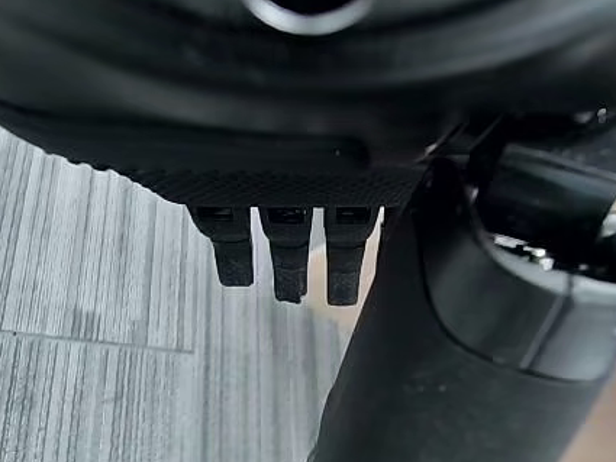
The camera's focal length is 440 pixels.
farther of point [86, 339] and point [186, 74]: point [86, 339]
depth to point [21, 387]: 530 millimetres
point [186, 74] distance from point [183, 57]: 2 millimetres
point [441, 364] camera range: 60 millimetres
distance between point [86, 339] and point [589, 76]: 654 millimetres
